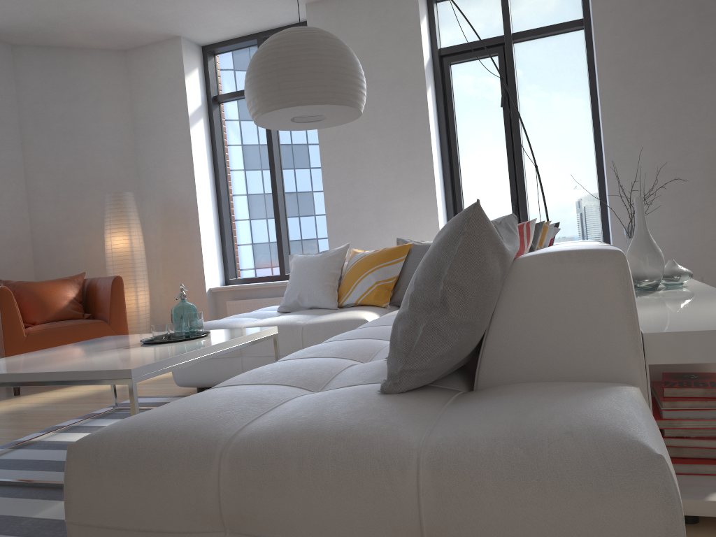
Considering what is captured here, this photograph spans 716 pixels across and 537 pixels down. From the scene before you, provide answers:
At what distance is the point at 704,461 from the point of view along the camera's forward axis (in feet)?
5.57

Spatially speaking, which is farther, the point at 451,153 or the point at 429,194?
the point at 451,153

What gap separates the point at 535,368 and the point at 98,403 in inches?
127

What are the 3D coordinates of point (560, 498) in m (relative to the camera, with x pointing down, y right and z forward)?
(0.37, 0.33, 1.00)

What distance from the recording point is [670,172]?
4500 millimetres

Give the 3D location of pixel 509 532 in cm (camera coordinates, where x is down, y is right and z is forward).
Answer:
(44, 25, 103)

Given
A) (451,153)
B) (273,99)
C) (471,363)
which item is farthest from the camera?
(451,153)

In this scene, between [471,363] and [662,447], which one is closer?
[662,447]

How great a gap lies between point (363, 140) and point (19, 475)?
3.67 metres

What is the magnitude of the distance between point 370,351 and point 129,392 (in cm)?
85

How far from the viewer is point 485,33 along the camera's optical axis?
535 centimetres

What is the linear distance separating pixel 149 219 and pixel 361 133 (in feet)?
7.59

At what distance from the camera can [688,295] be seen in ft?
7.55

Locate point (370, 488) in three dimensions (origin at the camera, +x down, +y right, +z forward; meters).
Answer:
(0.40, 0.02, 1.12)

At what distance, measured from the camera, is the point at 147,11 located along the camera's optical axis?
207 inches

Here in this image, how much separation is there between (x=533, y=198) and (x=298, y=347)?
107 inches

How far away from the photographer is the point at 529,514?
3.35 feet

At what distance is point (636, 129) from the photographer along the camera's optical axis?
15.0 feet

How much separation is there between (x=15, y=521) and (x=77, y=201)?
14.5 ft

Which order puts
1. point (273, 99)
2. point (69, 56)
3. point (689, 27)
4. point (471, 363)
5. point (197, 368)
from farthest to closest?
point (69, 56)
point (689, 27)
point (197, 368)
point (273, 99)
point (471, 363)

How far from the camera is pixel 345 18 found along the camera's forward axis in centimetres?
529

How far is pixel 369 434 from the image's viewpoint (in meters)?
1.19

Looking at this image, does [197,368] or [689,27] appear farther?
[689,27]
